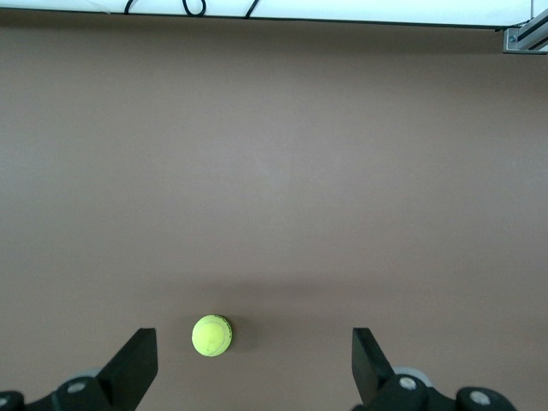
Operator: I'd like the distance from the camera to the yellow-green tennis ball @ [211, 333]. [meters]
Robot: It's about 0.547 meters away.
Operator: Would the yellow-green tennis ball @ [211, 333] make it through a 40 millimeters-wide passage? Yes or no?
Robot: no
